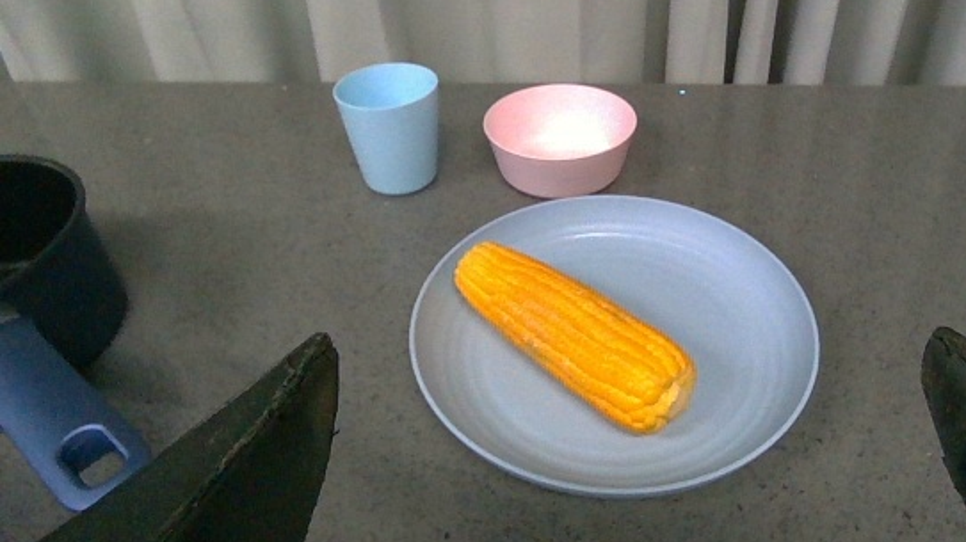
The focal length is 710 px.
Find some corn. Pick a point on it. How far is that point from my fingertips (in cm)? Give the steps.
Where the fingertips would meet: pixel (625, 350), depth ≈ 10.0 cm
Corn: pixel (587, 342), depth ≈ 36.3 cm
Forward = object depth - fingertip depth = 36.3 - 10.0 = 26.3 cm
Right of the fingertips ≈ 0.1 cm
Down from the fingertips ≈ 5.5 cm
Distance = √(forward² + right² + down²) = √(26.3² + 0.1² + 5.5²) = 26.9 cm
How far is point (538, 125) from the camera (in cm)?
61.3
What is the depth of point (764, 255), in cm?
44.4
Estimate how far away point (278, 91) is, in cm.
73.6
